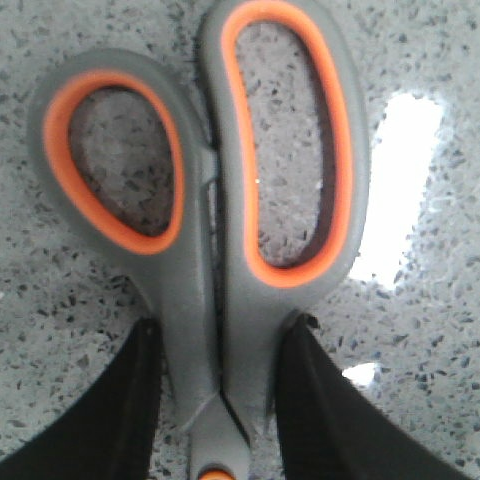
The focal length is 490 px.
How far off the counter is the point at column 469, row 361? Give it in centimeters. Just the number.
0.0
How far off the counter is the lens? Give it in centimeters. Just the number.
12.2
